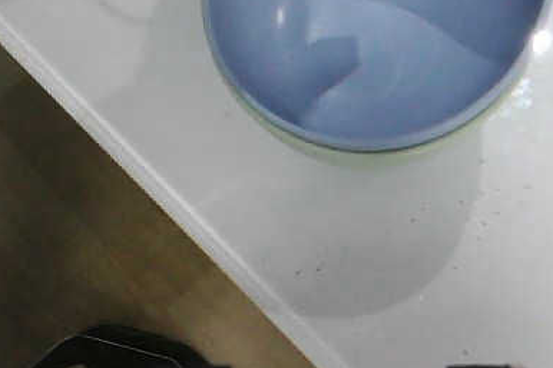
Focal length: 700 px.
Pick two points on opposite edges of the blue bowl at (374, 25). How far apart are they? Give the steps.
Real span ≈ 12.6 cm
Edge pixels: (205, 26), (535, 26)
Apparent span = 535 − 205 = 330 px
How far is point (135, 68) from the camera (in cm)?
35.7
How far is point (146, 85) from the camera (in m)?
0.35
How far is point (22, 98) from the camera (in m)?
1.33
